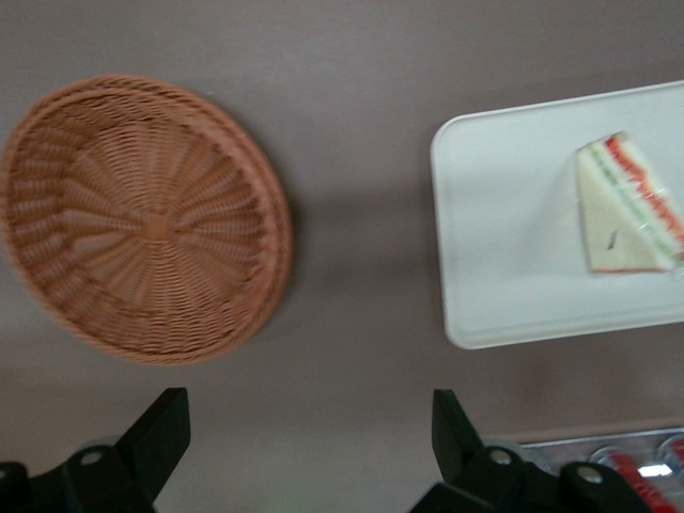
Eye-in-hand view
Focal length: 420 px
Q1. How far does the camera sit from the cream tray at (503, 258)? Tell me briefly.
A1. Estimated at 46.6 centimeters.

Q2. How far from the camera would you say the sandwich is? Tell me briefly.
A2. 38.2 centimeters or so.

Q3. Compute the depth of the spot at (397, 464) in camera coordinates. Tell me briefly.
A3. About 56.5 centimeters from the camera.

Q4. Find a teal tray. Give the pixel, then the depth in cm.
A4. I don't see any teal tray in this image.

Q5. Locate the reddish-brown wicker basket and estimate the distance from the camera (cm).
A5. (139, 214), 44.5 centimeters

